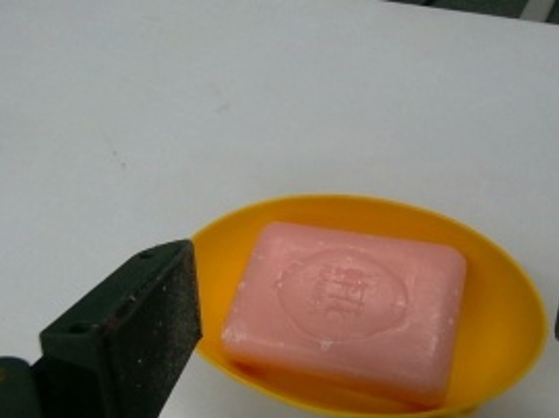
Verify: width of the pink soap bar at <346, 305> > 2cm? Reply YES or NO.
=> YES.
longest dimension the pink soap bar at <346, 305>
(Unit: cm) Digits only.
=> 7.2
